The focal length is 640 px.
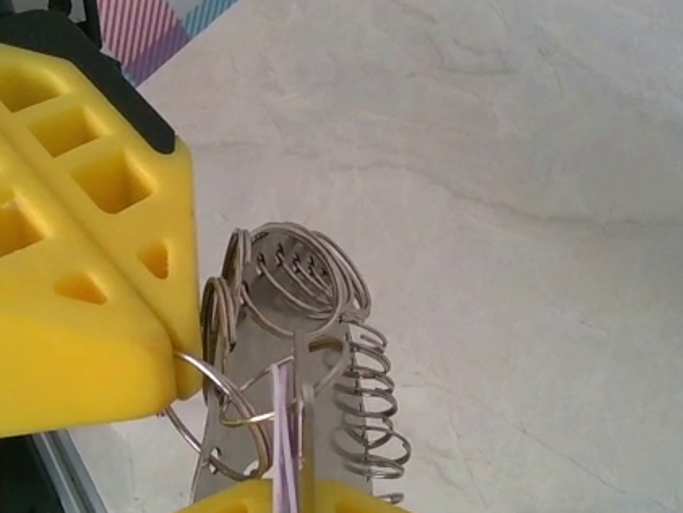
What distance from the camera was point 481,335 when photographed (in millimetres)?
435

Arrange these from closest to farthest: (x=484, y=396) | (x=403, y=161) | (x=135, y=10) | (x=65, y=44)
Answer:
(x=65, y=44)
(x=484, y=396)
(x=403, y=161)
(x=135, y=10)

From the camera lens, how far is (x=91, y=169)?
3.74 inches

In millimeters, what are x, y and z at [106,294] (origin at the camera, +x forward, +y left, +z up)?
(82, 31, -5)

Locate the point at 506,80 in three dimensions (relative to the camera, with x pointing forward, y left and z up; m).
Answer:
(0.536, -0.133, 0.143)

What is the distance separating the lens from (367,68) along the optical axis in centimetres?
59.1

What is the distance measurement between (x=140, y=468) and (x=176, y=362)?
41.7cm

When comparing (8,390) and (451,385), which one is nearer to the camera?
(8,390)

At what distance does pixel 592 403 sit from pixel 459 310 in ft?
0.332

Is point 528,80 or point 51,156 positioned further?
point 528,80

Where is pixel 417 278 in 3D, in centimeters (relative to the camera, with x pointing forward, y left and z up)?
(47.0, -5.4, -1.6)

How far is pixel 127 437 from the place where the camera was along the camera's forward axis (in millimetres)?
471

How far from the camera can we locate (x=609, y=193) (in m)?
0.460

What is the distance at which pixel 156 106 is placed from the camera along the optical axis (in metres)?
0.657

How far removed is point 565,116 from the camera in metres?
0.503

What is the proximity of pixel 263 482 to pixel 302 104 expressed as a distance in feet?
1.751

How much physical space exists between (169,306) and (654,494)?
35.9 centimetres

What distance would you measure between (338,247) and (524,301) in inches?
5.67

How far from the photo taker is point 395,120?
0.550 m

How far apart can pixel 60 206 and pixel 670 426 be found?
38.1cm

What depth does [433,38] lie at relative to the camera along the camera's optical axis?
586 millimetres

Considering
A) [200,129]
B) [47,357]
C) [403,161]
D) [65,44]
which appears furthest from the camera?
[200,129]

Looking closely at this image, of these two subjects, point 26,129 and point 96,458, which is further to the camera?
point 96,458
